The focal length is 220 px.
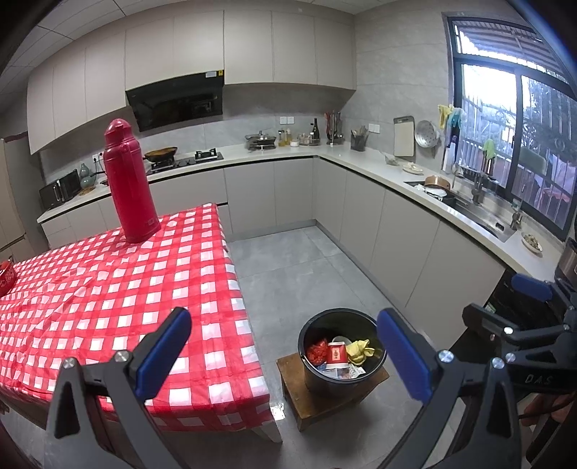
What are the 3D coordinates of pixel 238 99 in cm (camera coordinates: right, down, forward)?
(-44.9, -151.5, 188.3)

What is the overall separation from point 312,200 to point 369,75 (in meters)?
1.485

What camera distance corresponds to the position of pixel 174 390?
24.4 cm

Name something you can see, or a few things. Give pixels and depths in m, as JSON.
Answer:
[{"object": "tall red thermos", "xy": [129, 188], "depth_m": 0.498}, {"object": "low wooden stool", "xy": [309, 400], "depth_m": 0.590}, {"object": "red checked cloth", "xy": [108, 288], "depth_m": 0.415}, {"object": "black bucket", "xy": [313, 375], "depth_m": 0.472}]

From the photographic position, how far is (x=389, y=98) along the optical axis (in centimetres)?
149.2

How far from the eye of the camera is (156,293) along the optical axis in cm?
41.3

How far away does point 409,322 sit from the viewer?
1262mm

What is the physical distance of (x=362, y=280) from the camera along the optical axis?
1670mm

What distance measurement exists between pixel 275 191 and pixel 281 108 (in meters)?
1.002

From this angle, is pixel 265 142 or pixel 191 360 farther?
pixel 265 142

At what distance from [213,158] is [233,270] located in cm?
163.2

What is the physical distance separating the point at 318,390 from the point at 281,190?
69.22 inches

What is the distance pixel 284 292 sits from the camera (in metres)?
1.603

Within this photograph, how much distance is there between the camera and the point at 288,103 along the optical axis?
206.2 cm

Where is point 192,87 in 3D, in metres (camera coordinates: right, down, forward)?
(-0.802, -1.413, 1.469)

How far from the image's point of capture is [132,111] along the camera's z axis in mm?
1501

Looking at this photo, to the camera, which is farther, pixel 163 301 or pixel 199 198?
pixel 199 198

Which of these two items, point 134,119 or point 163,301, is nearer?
point 163,301
